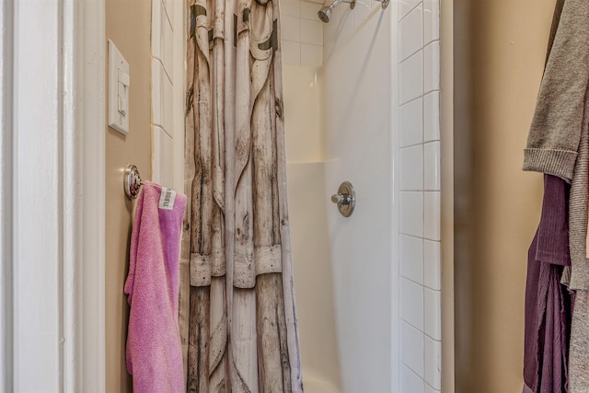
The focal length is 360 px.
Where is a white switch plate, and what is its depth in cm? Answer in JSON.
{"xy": [118, 90], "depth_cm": 42.3}
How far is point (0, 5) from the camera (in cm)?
32.9
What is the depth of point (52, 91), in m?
0.336
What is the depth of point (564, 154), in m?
0.516
